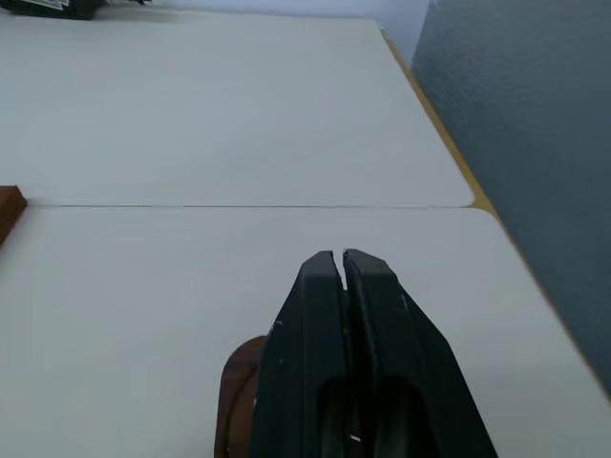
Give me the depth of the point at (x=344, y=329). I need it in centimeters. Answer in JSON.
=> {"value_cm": 6.4}
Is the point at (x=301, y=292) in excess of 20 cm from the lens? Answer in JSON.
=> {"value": false}
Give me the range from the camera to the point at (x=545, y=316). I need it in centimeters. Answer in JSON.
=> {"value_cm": 19.9}
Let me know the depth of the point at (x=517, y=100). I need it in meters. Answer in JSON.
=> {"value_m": 0.409}
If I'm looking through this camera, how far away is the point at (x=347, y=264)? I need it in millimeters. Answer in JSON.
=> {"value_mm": 84}
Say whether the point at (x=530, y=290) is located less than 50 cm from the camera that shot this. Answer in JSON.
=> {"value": true}
